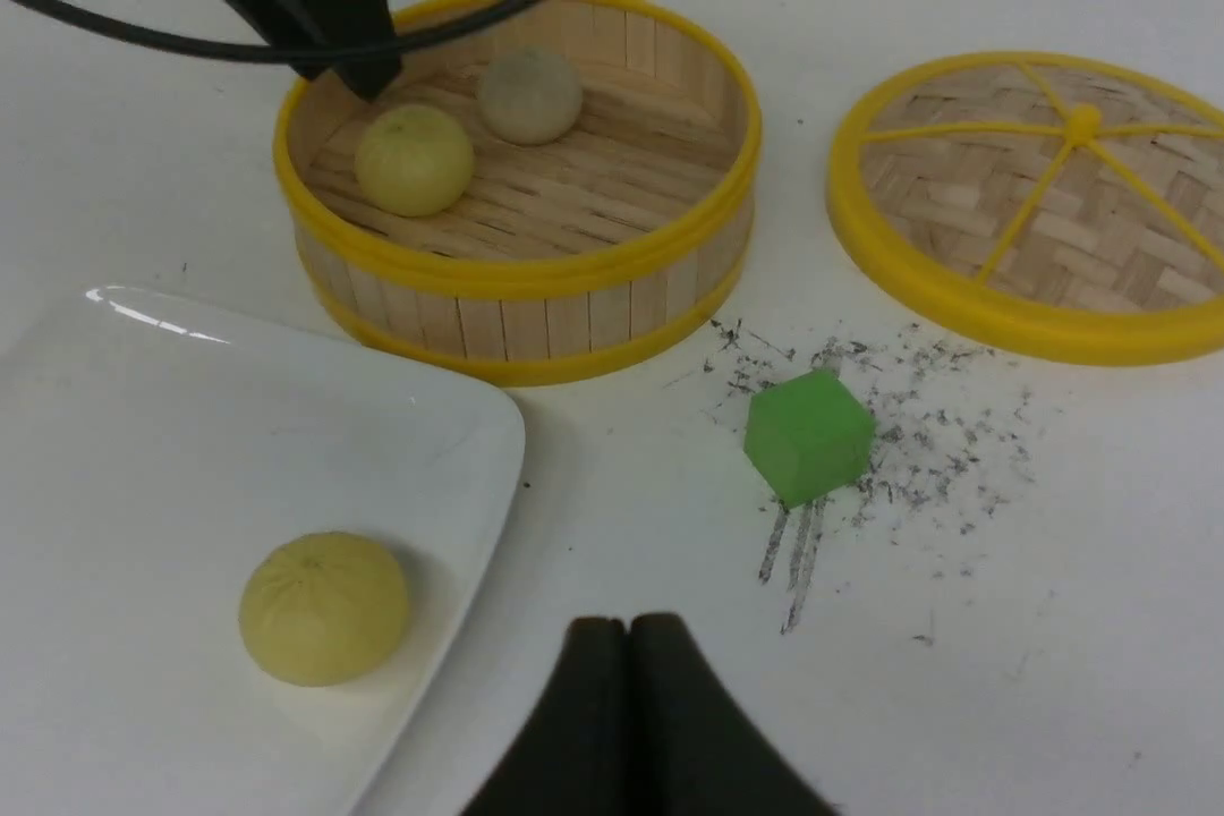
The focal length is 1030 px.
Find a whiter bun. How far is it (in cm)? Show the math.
Position in the image: (530, 95)
Edge pixels: (480, 110), (581, 81)
Span in pixels = sqrt((581 - 480)**2 + (110 - 81)**2) = 105 px
Real span ~ 5.2 cm
Distance from the camera = focal length * real span / span in pixels = 1030 * 5.2 / 105 = 51.0 cm
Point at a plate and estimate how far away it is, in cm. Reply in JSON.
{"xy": [62, 477], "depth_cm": 41.8}
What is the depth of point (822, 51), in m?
0.625
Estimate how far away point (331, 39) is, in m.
0.365
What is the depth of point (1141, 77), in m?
0.542
